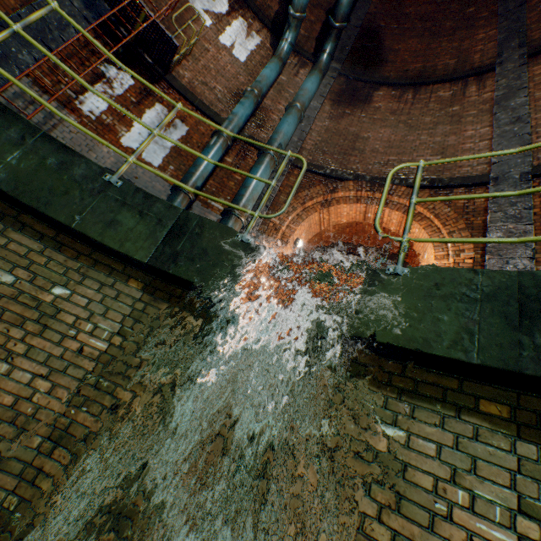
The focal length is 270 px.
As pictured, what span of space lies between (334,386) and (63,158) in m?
3.23

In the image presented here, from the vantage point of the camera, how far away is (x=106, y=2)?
6055mm

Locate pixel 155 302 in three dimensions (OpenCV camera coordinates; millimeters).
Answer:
(-1159, 318, 2717)

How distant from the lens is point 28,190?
2.40 meters

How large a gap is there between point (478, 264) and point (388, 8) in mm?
11556

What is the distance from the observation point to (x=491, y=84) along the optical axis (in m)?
7.95

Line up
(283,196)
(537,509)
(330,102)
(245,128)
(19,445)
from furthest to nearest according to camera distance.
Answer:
(330,102)
(245,128)
(283,196)
(19,445)
(537,509)

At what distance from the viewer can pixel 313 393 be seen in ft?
7.23

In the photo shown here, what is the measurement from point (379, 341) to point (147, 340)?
80.4 inches

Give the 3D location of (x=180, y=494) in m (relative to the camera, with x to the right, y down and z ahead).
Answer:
(-0.67, 1.68, 2.03)

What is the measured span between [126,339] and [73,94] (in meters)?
6.15

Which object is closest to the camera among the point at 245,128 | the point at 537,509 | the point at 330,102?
the point at 537,509

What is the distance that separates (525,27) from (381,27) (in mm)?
4684

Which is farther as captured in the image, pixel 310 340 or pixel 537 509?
pixel 310 340

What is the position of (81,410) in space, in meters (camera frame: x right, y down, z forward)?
(-1.59, 1.18, 2.28)

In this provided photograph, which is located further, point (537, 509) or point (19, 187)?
point (19, 187)

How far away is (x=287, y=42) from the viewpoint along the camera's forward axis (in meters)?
8.68

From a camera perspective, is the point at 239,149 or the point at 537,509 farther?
the point at 239,149

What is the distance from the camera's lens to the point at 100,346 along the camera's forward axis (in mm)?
2496

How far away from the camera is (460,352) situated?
1689 millimetres

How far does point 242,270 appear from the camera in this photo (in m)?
2.53

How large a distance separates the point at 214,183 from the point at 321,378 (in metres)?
6.09

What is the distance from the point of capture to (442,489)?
163cm
